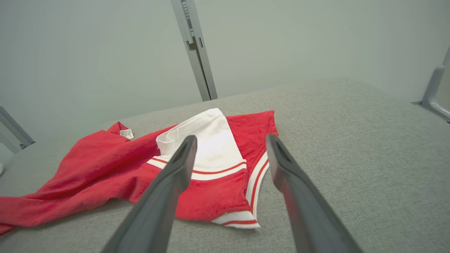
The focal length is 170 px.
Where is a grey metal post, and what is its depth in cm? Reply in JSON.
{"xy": [194, 52], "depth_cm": 69.2}
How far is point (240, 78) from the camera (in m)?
0.748
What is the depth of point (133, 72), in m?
0.723
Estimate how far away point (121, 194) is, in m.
0.223
